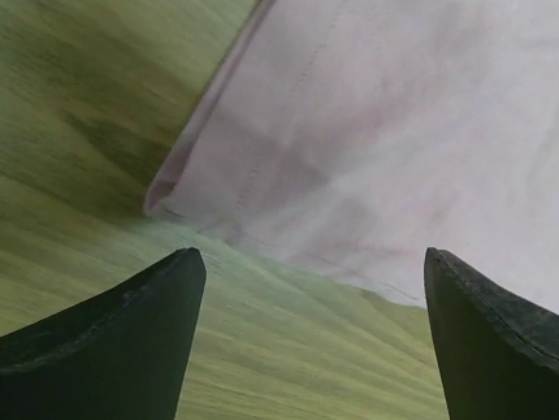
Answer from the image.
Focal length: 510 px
Please tell me the depth of pixel (x=211, y=104) as seen from the camera. Give it in millimetres. Number only.
153
From this vantage point, how far off is pixel (x=492, y=77) (millimetres)? Number only.
180
Is pixel (x=129, y=320) more in the foreground than pixel (x=284, y=268)? Return a boolean.
true
Please report the distance between the lens and pixel (x=261, y=154). Give it in millimetres. Number only.
166
